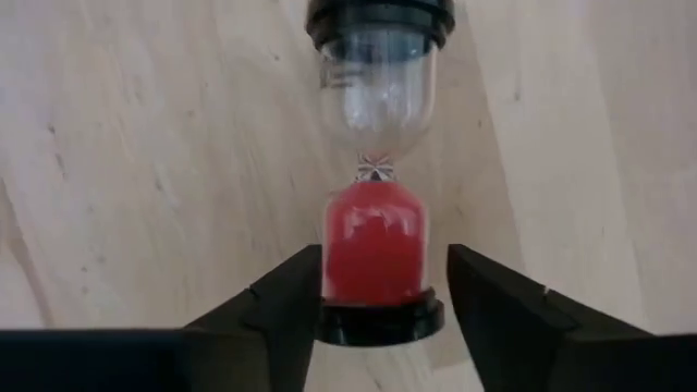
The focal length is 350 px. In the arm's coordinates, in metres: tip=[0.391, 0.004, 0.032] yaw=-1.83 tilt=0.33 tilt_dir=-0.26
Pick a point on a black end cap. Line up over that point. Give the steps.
Black end cap: pixel (376, 326)
Where the gripper would land: (384, 257)
Gap right in the image ≈ -0.004 m
Gap up in the image ≈ -0.013 m
Image right, in the arm's axes = (cos(yaw), sin(yaw)) = (cos(-1.83), sin(-1.83)) = (-0.256, -0.967)
Image up, in the arm's axes = (-sin(yaw), cos(yaw)) = (0.967, -0.256)
Move = gap right · image right + gap up · image up = -0.004 · (-0.256, -0.967) + (-0.013) · (0.967, -0.256) = (-0.012, 0.007) m
Goal = tip + move = (0.391, 0.004) + (-0.012, 0.007) = (0.379, 0.011) m
Distance to move = √((-0.012)² + 0.007²) = 0.014 m
Already lined up (within 0.02 m)? 0.014 < 0.02, so yes
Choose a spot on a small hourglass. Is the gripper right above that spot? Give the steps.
Small hourglass: pixel (378, 37)
Where the gripper would land: (384, 257)
Gap right in the image ≈ -0.003 m
Gap up in the image ≈ 0.060 m
Image right, in the arm's axes = (cos(yaw), sin(yaw)) = (cos(-1.83), sin(-1.83)) = (-0.256, -0.967)
Image up, in the arm's axes = (-sin(yaw), cos(yaw)) = (0.967, -0.256)
Move = gap right · image right + gap up · image up = -0.003 · (-0.256, -0.967) + 0.060 · (0.967, -0.256) = (0.059, -0.012) m
Goal = tip + move = (0.391, 0.004) + (0.059, -0.012) = (0.450, -0.008) m
Distance to move = √(0.059² + (-0.012)²) = 0.060 m
Lined up (within 0.02 m)? 0.060 ≥ 0.02, so no
